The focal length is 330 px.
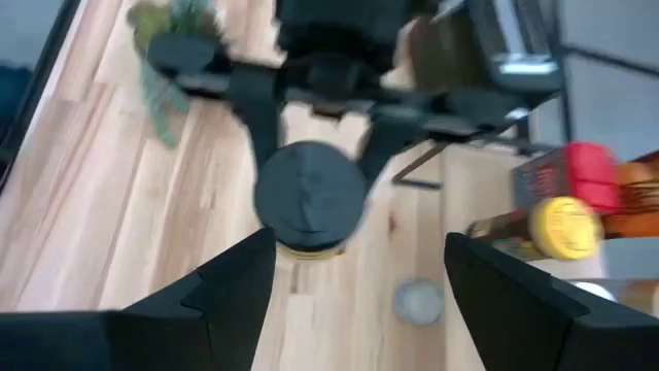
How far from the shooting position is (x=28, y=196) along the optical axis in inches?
15.92

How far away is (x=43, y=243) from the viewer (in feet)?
1.293

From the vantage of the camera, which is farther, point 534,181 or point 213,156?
point 213,156

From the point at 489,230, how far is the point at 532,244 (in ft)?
0.167

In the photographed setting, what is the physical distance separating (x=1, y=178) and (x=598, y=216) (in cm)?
67.7

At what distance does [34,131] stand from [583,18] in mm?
2470

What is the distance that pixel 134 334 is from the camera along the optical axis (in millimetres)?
39

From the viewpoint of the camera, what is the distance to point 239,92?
163 mm

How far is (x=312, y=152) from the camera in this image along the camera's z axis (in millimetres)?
133

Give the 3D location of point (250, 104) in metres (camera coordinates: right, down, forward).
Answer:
(-0.039, -0.040, 0.163)

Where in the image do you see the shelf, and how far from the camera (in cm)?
(469, 191), 36.4 cm

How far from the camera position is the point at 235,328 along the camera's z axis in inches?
2.83

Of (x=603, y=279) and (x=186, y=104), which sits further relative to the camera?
(x=186, y=104)

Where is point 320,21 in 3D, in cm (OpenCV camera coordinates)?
(-0.4, -6.5, 12.9)

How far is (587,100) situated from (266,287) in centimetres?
212.0

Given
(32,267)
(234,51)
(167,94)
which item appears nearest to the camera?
(32,267)

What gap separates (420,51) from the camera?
1.794ft

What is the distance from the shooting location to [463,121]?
0.548 feet
